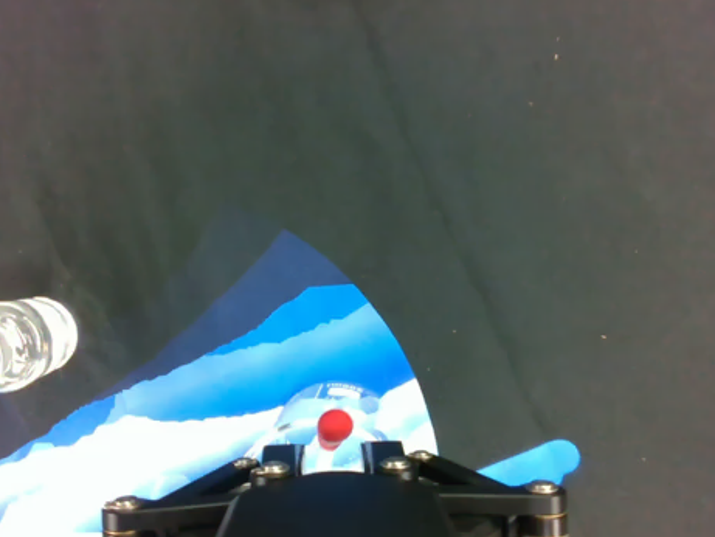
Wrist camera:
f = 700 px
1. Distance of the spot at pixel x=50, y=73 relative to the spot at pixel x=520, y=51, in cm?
approx. 26.1 cm
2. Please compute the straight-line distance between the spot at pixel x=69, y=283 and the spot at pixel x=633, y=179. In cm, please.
approx. 32.2 cm
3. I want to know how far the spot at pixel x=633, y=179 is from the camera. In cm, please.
approx. 38.7 cm
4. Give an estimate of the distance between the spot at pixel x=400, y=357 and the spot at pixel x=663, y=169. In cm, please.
approx. 17.6 cm
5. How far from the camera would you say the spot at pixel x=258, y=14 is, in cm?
approx. 38.7 cm
